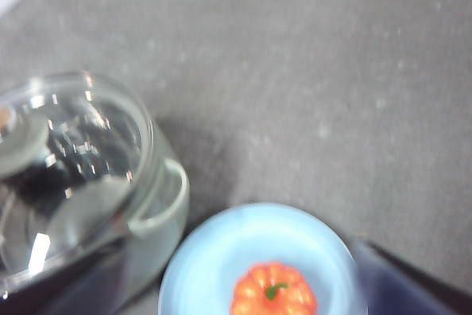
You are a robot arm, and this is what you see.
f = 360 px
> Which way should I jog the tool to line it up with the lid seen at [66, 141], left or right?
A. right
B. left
B.
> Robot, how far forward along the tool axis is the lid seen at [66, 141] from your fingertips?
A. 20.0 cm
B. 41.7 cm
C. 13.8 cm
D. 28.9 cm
D.
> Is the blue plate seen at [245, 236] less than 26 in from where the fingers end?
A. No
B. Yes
B.
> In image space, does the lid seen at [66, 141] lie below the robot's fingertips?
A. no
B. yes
A.
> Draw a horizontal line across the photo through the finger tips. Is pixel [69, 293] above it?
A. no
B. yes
A.
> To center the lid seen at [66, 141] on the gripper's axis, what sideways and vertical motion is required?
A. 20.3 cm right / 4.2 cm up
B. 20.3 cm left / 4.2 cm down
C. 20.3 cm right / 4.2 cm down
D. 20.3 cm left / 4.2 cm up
B.
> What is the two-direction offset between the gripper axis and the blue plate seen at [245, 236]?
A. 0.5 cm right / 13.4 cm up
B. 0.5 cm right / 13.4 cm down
B.
